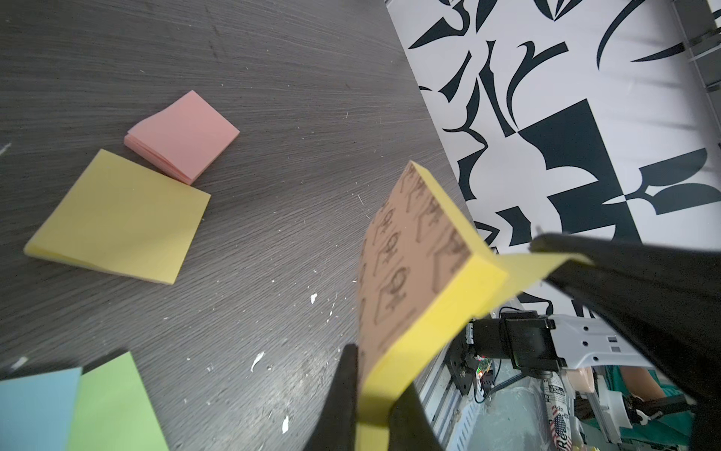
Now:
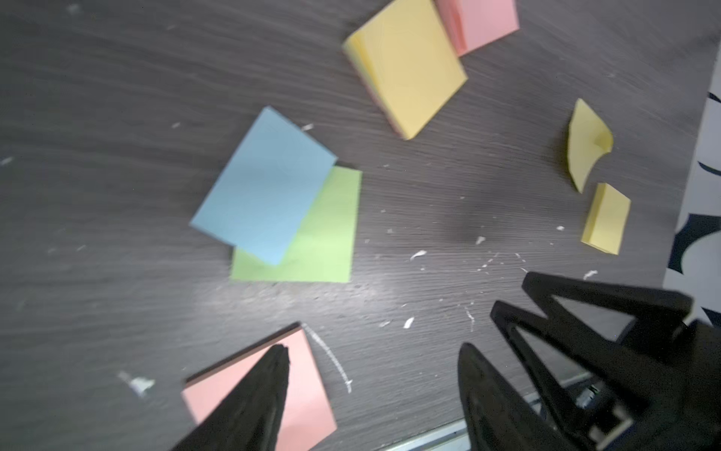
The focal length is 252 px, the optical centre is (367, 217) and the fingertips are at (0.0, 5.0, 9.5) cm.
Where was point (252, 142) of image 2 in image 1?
out of view
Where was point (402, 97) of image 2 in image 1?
[141, 256]
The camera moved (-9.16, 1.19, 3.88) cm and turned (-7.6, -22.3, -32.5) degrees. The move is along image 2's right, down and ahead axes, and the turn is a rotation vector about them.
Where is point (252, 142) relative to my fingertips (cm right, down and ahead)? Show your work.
Match in image 1: out of view, so can't triangulate
Depth ≈ 14.6 cm
Right of the camera ≈ -6.7 cm
Down from the camera ≈ -4.1 cm
Offset = (right, down, depth) − fingertips = (-6.7, -4.1, 14.6) − (0.0, 5.0, 9.5) = (-6.7, -9.1, 5.1) cm
Would the fingertips close on that exact spot? no
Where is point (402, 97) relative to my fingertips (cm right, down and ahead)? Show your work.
Match in image 1: (141, 256)
Lens distortion: small
Corrected for the turn = (141, 256) rotated by (7.6, 22.3, 32.5) degrees = (291, 141)
Shift in x = 291 − 402 = -111 px
Pixels from centre = 291 − 367 = -76 px
Depth = (focal length × move right − pixels from centre × move ahead) ÷ shift = (252 × (-9.16) − (-76) × 3.88) ÷ (-111) = (-2308.32 − (-294.88)) ÷ (-111) = -2013.44 ÷ (-111) = 18.1 cm
Right of the camera ≈ 2.6 cm
Down from the camera ≈ -8.1 cm
Offset = (right, down, depth) − fingertips = (2.6, -8.1, 18.1) − (0.0, 5.0, 9.5) = (2.6, -13.1, 8.6) cm
Would the fingertips close on that exact spot? no
